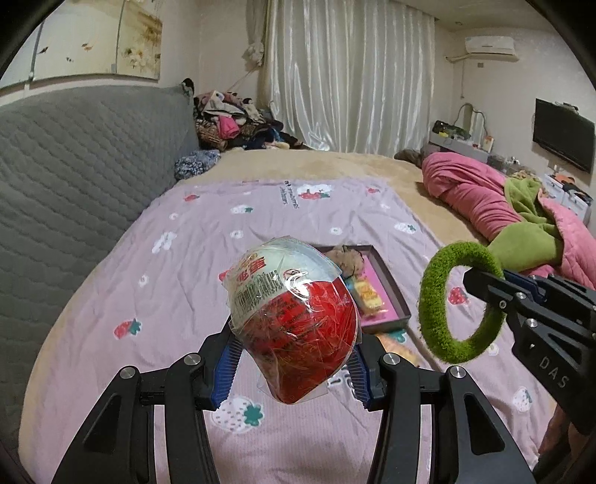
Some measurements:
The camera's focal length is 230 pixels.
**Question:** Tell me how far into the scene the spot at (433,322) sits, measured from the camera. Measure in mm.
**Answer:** About 107mm.

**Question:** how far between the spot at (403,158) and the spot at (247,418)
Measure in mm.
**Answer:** Close to 1943mm.

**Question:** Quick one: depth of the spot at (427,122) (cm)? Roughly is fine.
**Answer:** Around 239cm.

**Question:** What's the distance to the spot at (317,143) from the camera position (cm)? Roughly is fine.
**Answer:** I'd estimate 227cm.

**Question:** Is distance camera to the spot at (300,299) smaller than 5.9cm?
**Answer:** No

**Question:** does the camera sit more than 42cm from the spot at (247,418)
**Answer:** No

